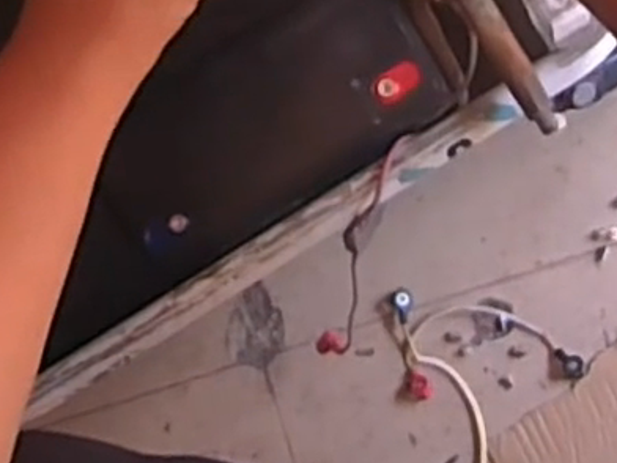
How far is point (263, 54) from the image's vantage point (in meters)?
0.51

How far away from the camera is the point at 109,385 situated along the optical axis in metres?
0.84

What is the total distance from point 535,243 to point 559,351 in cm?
9.4

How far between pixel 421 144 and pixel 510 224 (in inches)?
12.51

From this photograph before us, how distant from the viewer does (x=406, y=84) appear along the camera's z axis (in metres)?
0.49

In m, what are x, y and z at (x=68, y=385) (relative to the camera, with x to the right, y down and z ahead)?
(-0.130, 0.087, 0.559)

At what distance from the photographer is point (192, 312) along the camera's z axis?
543 mm

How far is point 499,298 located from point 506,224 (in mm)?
64

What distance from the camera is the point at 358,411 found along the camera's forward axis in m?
0.80

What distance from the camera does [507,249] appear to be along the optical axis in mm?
798

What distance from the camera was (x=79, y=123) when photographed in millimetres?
399

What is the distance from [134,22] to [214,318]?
0.45 metres

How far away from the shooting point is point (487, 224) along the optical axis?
2.641ft

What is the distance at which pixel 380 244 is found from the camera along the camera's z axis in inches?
32.25

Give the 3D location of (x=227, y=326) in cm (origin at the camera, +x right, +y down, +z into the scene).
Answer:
(-6.5, 8.3, 83.5)

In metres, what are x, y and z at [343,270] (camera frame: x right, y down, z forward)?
(0.033, 0.034, 0.818)

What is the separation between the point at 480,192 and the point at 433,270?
0.08 meters

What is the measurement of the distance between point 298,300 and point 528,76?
1.320 ft
